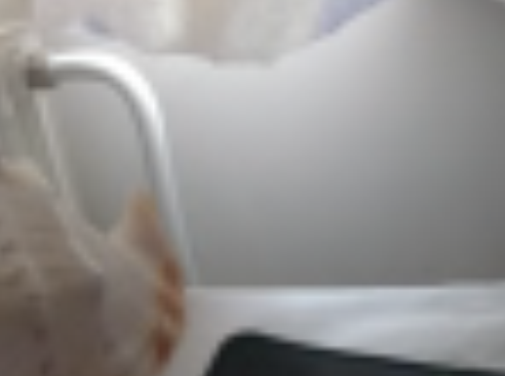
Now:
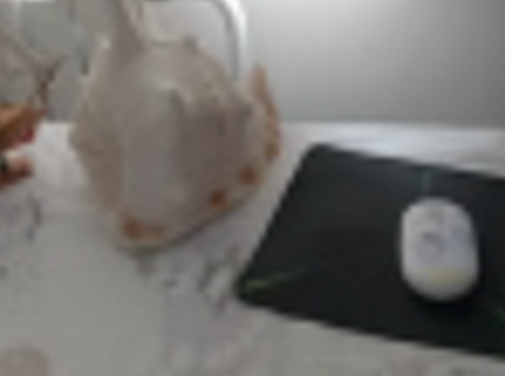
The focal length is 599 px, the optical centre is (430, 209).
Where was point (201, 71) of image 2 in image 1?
[0, 222]
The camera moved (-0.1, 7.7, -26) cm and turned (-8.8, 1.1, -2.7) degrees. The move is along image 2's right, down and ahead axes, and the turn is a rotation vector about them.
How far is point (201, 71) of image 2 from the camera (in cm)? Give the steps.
Match in image 1: (0, 222)
Lens distortion: too large to triangulate
Depth ≈ 46.3 cm
